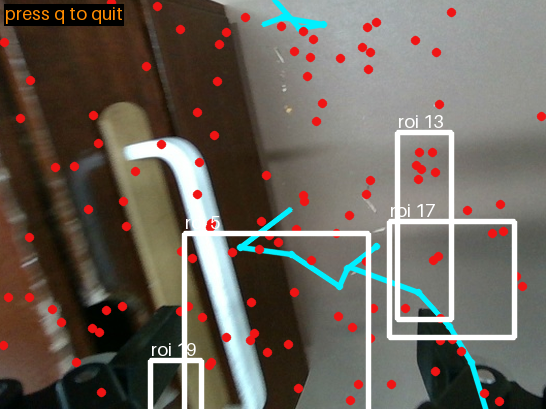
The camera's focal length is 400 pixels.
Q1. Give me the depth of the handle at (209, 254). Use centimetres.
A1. Around 19 centimeters

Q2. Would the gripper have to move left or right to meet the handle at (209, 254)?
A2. Left

